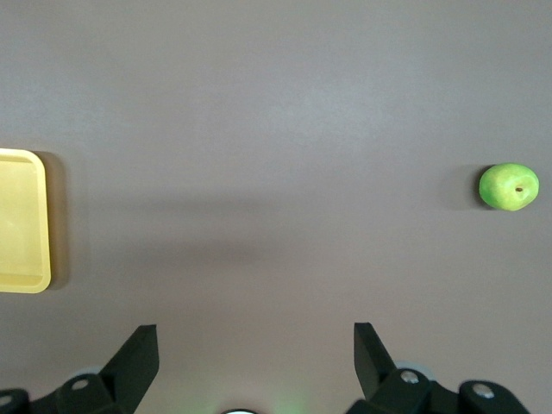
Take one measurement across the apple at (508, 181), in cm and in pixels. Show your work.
Real span ≈ 7.9 cm
Endpoints: (508, 163), (508, 210)
Span in the image = 210 − 163 = 47 px
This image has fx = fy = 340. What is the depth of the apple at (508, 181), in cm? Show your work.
Depth = focal length × real span / span in the image = 340 × 7.9 / 47 = 57.1 cm
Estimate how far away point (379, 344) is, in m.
0.125
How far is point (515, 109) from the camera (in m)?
0.580
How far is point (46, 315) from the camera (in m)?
0.653
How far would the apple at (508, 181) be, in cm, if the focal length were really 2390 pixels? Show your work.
Depth = focal length × real span / span in the image = 2390 × 7.9 / 47 = 401.7 cm
